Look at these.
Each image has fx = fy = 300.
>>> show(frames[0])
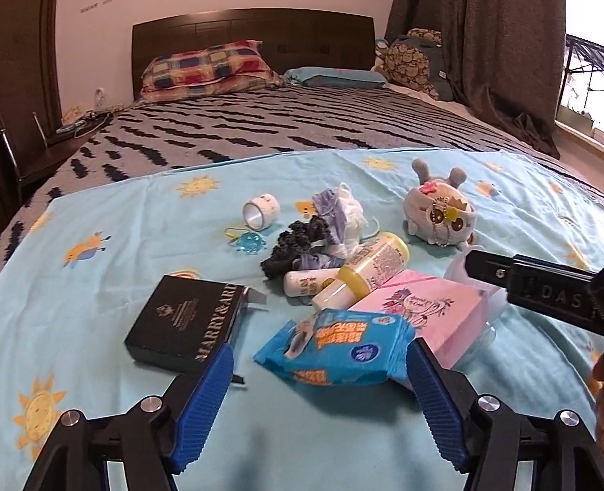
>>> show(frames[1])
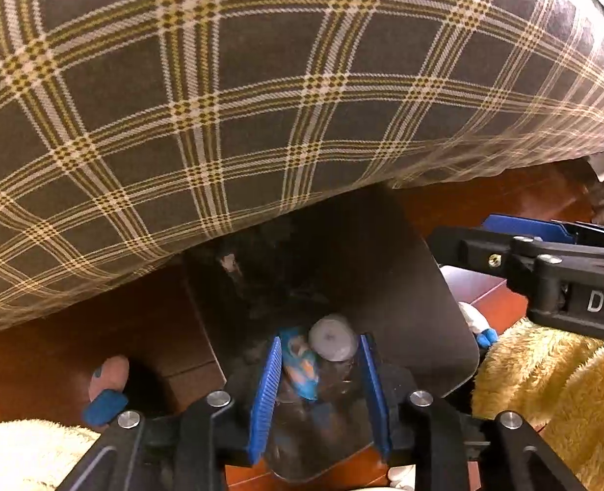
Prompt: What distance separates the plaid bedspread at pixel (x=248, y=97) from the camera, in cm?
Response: About 8.3 cm from the camera.

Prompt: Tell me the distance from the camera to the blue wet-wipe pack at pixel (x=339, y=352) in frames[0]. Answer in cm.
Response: Somewhere near 14.6 cm.

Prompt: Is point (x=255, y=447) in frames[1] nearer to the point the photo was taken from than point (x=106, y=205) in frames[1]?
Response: yes

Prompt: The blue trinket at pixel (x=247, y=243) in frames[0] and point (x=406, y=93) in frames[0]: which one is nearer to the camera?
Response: That would be the blue trinket at pixel (x=247, y=243) in frames[0].

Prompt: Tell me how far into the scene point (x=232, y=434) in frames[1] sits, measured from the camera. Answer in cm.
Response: Roughly 6.6 cm from the viewpoint.

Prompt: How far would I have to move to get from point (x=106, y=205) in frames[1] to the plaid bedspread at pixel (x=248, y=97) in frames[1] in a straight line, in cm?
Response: 7.0 cm or so.

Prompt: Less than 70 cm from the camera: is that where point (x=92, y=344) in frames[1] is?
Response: yes

